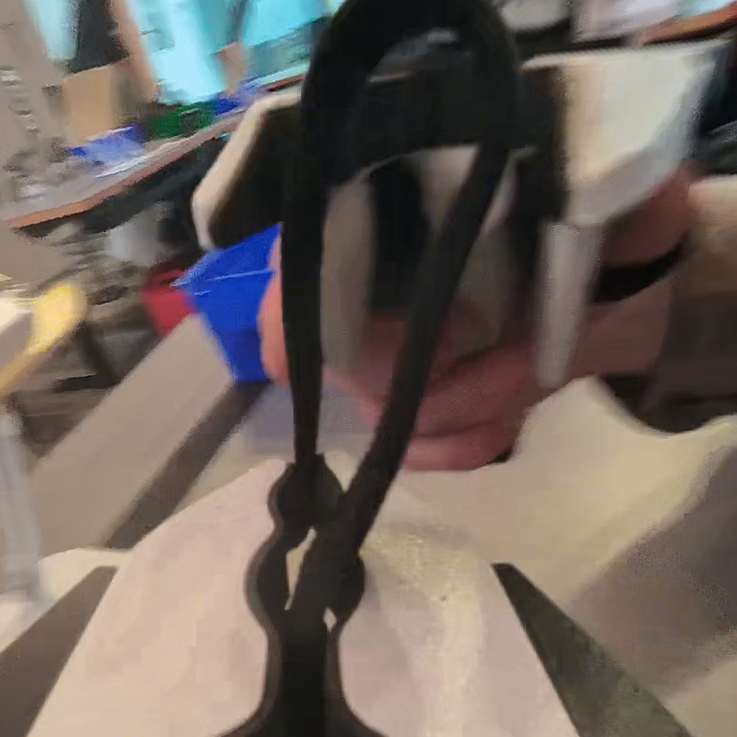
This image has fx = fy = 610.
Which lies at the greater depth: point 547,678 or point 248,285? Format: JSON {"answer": "point 248,285"}
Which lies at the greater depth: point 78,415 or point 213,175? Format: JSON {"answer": "point 78,415"}
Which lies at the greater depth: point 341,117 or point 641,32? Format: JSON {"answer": "point 641,32"}
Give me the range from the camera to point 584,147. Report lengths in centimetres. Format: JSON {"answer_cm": 9.2}
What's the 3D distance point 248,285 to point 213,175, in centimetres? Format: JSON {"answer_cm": 41.4}
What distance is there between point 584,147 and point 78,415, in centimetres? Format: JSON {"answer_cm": 263.3}
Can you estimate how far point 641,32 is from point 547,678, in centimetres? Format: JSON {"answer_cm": 190.4}
